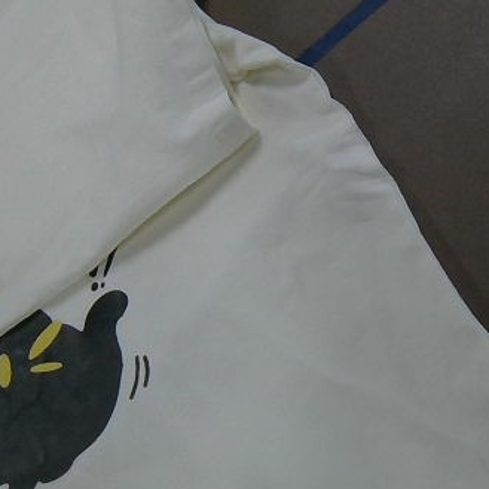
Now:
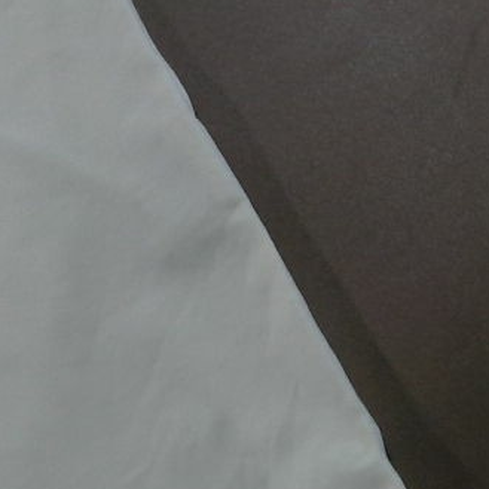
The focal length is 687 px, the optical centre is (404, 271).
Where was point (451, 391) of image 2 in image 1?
out of view
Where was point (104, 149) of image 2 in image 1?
[443, 406]
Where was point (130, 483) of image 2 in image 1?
out of view
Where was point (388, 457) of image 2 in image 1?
out of view
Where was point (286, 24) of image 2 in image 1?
out of view
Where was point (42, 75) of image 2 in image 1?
[374, 331]
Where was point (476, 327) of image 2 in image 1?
out of view
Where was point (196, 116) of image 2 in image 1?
out of view
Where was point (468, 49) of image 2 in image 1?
out of view
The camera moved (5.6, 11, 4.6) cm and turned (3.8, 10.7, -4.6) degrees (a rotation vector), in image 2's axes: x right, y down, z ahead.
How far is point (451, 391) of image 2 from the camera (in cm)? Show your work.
Same point in image 1: out of view, so can't triangulate
Depth by eye: about 17.7 cm
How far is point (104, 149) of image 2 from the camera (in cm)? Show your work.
Same point in image 1: (443, 406)
Lens distortion: small
With the camera's turn undone = (443, 406) rotated by (-3.8, -10.7, 4.6) degrees = (301, 453)
Shift in y = 453 - 149 = 304 px
Pixels from centre = 453 - 271 = 182 px
Depth = (focal length * move down - pixels from centre * move ahead) / shift = (687 * 11 - 182 * 4.6) / 304 = (7557 - 837.2) / 304 = 6719.8 / 304 = 22.1 cm
